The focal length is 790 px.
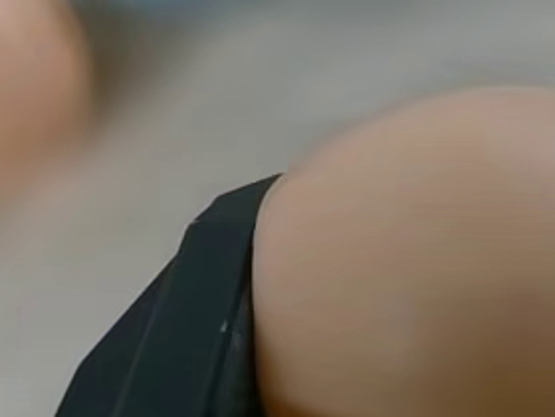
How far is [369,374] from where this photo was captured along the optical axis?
0.216 ft

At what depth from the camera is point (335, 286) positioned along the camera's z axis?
2.69 inches

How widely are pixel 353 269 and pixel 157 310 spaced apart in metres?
0.02

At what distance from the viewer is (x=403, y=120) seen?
7.5cm

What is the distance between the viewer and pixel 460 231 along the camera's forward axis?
66 mm

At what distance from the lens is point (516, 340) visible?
2.47 inches

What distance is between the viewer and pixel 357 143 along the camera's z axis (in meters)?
0.08

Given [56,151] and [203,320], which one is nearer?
[203,320]

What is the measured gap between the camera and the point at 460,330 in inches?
2.50

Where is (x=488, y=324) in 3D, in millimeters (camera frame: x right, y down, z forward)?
(17, 10, 63)

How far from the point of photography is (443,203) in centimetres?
6.8

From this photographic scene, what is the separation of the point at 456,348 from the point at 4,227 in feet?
0.26

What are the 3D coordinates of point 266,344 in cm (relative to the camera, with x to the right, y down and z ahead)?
(-0.1, 1.2, 7.1)

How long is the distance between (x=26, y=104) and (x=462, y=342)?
3.04 inches

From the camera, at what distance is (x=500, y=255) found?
0.07m

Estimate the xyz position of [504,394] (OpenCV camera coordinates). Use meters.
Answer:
(0.018, 0.015, 0.063)
